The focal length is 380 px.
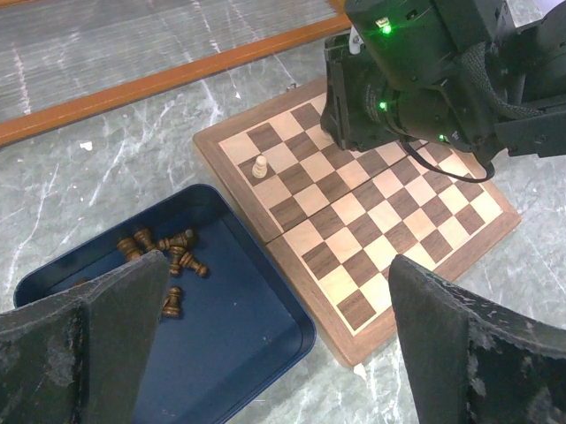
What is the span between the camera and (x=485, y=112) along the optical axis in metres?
0.222

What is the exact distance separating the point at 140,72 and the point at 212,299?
11.12 inches

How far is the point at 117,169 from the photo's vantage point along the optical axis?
0.408 meters

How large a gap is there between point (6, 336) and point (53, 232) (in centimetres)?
34.8

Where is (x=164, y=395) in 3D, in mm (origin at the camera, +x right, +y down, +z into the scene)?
(-105, 162, 337)

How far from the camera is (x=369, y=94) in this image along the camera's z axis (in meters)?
0.304

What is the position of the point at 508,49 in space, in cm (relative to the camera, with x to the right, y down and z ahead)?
(13.0, -9.4, 21.5)

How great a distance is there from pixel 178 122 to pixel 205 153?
0.067 metres

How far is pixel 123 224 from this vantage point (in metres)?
0.338

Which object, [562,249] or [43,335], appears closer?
[43,335]

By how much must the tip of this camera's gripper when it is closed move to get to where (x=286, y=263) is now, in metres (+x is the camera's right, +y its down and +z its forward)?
(0.006, 0.033, 0.230)

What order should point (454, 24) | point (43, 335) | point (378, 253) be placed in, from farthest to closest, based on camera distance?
1. point (378, 253)
2. point (454, 24)
3. point (43, 335)

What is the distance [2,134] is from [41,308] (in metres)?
0.369

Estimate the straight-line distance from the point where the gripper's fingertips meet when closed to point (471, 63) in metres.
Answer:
0.160

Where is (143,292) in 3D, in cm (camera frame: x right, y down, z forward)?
(-4.6, 2.6, 12.6)

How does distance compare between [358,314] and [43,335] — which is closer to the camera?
[43,335]

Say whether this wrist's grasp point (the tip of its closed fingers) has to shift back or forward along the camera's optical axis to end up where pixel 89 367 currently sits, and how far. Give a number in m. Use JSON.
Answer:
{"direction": "back", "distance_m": 0.056}

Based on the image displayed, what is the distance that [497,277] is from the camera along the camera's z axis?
45.0cm

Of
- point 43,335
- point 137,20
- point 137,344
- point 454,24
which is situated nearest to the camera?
point 43,335

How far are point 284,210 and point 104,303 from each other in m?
0.304

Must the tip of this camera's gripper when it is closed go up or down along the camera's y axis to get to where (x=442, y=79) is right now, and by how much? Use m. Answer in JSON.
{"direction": "up", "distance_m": 0.096}

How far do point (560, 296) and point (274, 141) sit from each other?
39.8 centimetres

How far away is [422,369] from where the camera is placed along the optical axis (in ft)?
0.356

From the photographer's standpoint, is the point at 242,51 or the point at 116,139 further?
the point at 242,51

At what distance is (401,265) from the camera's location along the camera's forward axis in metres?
0.131

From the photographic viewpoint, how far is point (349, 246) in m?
0.400

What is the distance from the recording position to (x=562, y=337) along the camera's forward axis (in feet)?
0.227
